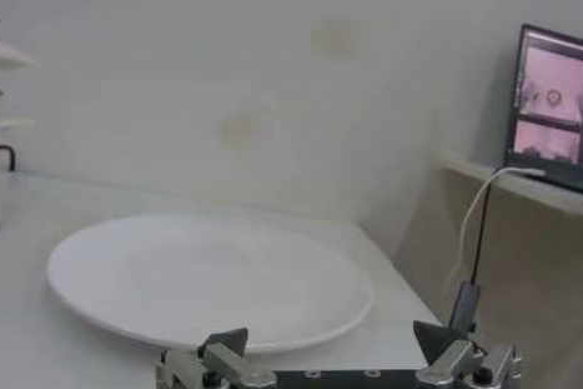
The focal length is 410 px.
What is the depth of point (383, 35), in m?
0.719
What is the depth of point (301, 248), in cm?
53.4
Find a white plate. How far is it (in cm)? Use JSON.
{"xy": [170, 278], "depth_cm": 42.2}
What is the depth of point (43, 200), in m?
0.585
